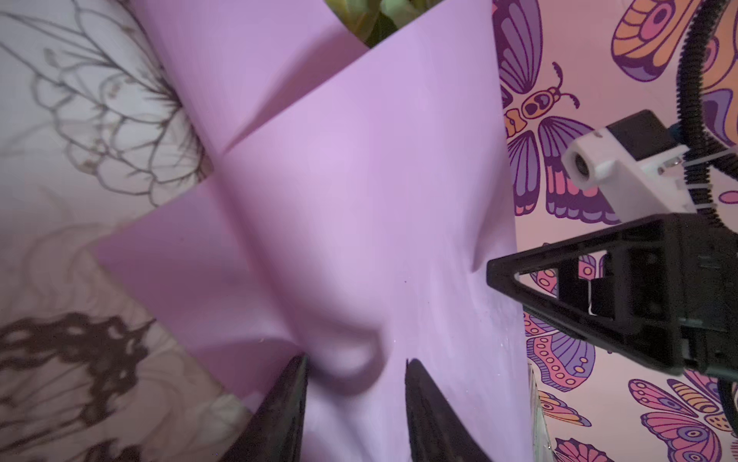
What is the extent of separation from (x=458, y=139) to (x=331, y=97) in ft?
0.297

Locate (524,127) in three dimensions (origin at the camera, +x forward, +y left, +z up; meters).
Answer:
(0.320, -0.211, 0.113)

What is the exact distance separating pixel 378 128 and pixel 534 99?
1.030 feet

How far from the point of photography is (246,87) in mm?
75

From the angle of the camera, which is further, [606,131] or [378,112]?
[606,131]

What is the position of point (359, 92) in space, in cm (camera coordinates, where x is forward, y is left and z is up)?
(8.2, -0.2, 3.9)

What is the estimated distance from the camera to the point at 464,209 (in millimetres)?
155

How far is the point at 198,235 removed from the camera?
0.251 ft

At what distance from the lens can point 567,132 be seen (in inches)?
11.81

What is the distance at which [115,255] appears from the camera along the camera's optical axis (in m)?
0.063

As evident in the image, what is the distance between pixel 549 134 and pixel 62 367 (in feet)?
1.351

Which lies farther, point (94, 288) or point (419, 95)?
point (419, 95)

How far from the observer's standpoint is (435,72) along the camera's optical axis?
0.114m

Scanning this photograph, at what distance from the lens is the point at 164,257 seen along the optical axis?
71 millimetres

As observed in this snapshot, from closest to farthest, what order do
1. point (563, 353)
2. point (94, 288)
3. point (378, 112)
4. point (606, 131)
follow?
point (94, 288) < point (378, 112) < point (606, 131) < point (563, 353)

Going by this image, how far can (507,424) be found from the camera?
7.78 inches

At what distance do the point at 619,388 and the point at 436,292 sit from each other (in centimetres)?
47.3

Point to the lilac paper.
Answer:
(359, 180)
